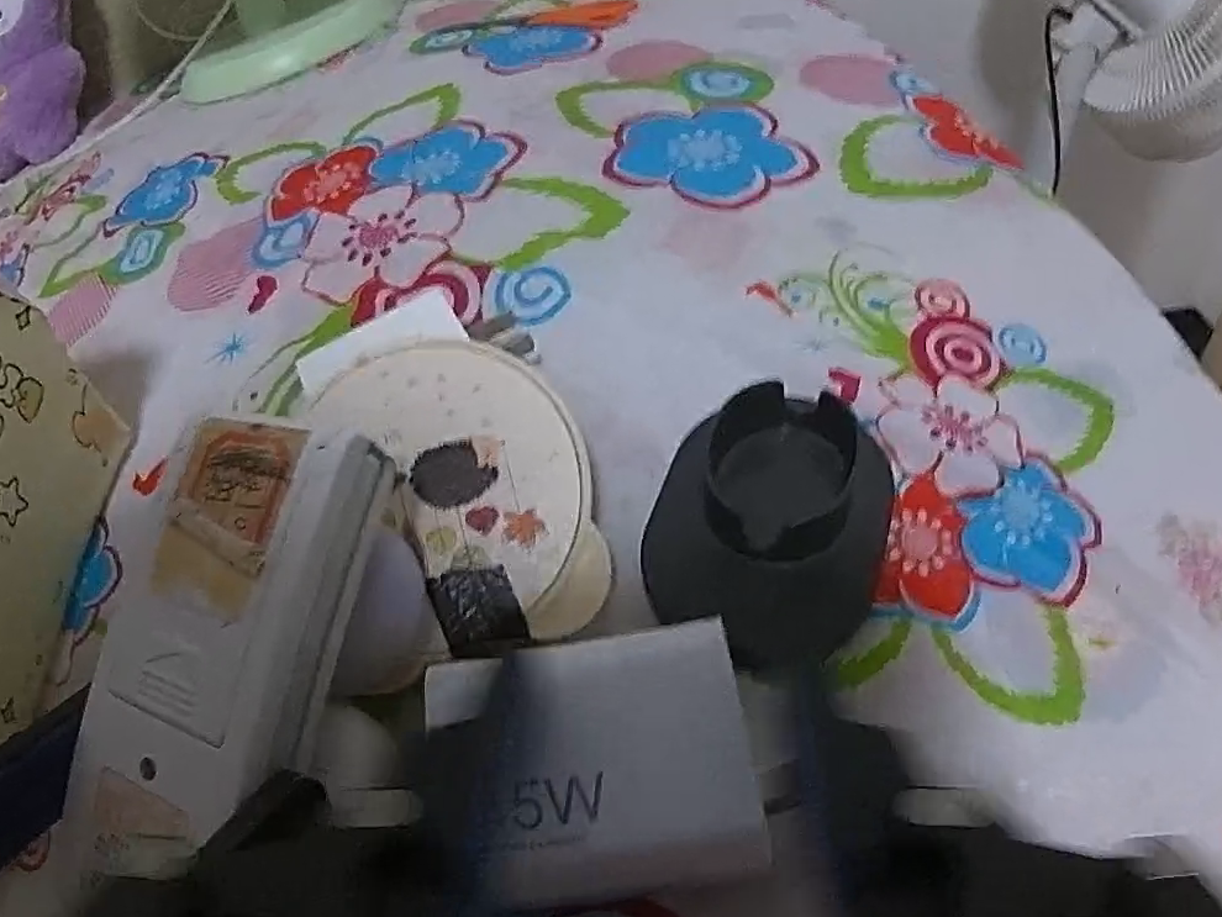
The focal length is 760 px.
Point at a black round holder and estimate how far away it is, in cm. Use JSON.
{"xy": [767, 531], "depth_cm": 16.0}
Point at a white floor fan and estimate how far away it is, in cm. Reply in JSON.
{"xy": [1191, 24], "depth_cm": 41.8}
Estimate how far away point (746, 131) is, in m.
0.285
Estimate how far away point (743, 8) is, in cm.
38.3
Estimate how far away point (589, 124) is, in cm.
30.0
